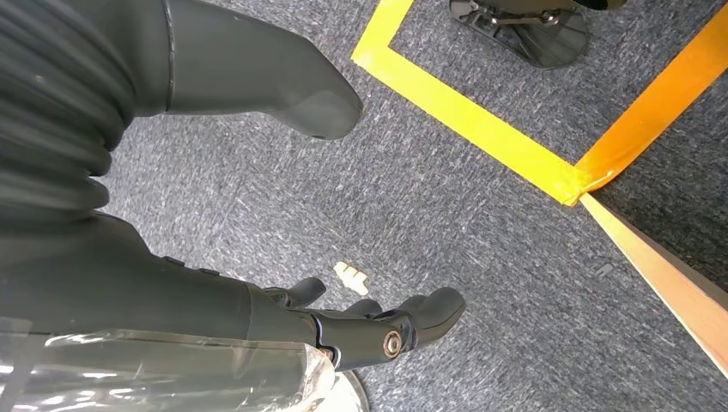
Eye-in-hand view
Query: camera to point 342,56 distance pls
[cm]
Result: 78.6 cm
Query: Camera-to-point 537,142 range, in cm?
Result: 64.4 cm
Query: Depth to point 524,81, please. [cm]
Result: 64.1 cm
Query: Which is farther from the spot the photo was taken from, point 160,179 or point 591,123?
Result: point 160,179
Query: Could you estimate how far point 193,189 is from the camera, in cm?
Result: 104.7 cm
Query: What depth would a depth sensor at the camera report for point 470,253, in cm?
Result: 72.1 cm
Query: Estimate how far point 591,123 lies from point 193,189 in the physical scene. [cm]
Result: 96.8 cm
